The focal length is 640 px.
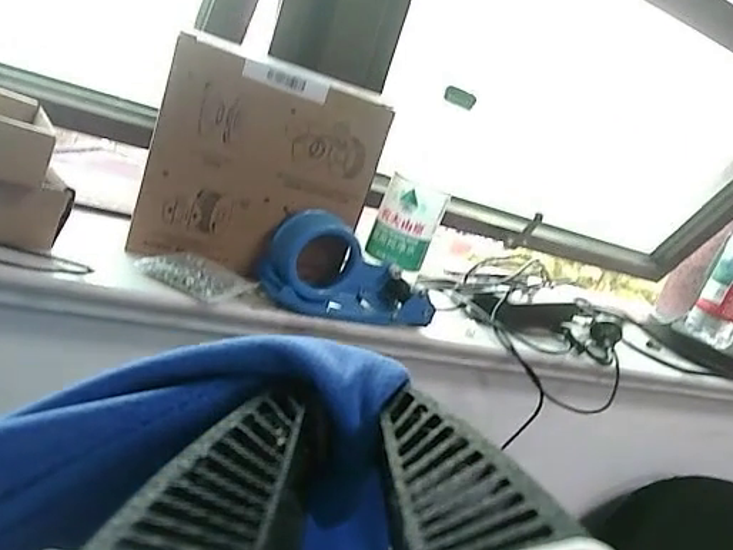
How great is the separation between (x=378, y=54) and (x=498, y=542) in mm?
590

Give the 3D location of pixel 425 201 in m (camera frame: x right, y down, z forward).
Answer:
(0.054, -0.067, 0.580)

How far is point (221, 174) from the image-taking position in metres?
0.498

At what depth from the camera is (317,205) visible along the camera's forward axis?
0.523 meters

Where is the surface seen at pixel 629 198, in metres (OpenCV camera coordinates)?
(0.390, -0.113, 0.937)

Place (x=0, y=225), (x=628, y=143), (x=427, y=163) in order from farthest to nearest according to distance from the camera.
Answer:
1. (x=628, y=143)
2. (x=427, y=163)
3. (x=0, y=225)

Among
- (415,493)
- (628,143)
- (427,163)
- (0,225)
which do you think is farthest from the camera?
(628,143)

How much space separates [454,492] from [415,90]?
0.726 m

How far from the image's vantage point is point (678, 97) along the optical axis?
88.4 cm

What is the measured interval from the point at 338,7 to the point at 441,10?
7.79 inches

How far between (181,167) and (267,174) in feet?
0.207

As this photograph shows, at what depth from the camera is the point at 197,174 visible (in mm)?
493

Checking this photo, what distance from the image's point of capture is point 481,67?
78.4 cm

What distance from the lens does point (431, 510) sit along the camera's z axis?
8.9 cm

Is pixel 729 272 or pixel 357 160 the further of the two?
pixel 729 272

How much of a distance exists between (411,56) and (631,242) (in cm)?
46.5

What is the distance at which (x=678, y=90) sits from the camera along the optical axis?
0.879m

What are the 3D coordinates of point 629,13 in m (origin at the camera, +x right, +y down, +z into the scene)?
(0.335, -0.333, 0.807)

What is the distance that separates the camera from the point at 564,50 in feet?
2.639

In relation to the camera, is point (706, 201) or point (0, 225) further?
point (706, 201)

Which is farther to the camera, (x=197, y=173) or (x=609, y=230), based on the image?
(x=609, y=230)

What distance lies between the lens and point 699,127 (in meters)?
0.920
